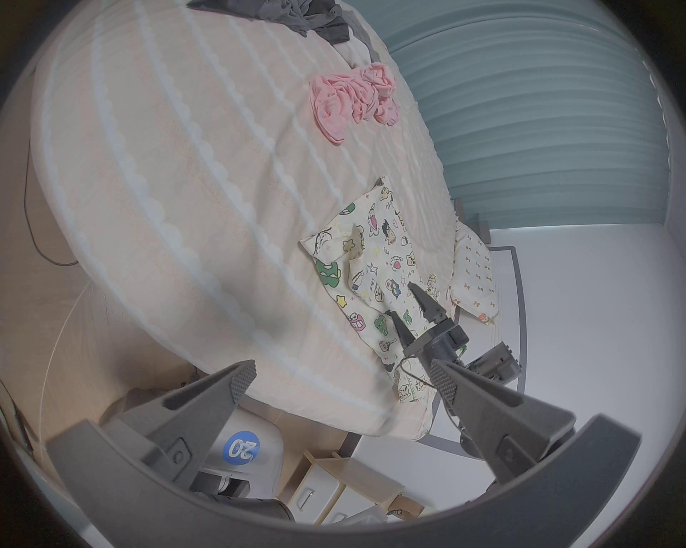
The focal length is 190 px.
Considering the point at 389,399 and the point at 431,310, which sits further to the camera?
the point at 389,399

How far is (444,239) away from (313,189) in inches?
32.54

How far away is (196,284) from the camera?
0.15m

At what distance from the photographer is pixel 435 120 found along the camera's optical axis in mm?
1014

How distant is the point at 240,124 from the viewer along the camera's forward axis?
170 millimetres

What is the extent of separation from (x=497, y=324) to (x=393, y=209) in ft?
3.45

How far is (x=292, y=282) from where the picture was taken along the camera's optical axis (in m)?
0.23

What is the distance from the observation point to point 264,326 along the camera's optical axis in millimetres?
198

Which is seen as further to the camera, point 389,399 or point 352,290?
point 389,399

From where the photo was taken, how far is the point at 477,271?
101.4 cm

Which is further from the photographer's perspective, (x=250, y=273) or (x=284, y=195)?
(x=284, y=195)

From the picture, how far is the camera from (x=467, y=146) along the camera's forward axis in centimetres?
104.2

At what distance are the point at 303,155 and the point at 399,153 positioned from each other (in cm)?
39.7

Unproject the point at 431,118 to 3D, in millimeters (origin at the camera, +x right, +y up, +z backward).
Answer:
(656, 1135, -1015)

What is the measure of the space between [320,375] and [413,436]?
72.1 centimetres

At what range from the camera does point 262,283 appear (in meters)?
0.20

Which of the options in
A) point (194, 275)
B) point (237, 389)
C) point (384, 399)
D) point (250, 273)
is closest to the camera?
point (237, 389)

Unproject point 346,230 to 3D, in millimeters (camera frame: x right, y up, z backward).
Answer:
(7, 69, -286)

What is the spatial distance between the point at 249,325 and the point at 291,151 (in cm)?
23.5

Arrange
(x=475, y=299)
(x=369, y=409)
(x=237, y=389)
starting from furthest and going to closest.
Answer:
(x=475, y=299) > (x=369, y=409) > (x=237, y=389)

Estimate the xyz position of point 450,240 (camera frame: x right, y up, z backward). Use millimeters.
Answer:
(622, 195, -964)

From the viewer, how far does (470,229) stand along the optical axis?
114.9 cm

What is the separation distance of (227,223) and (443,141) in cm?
161.0
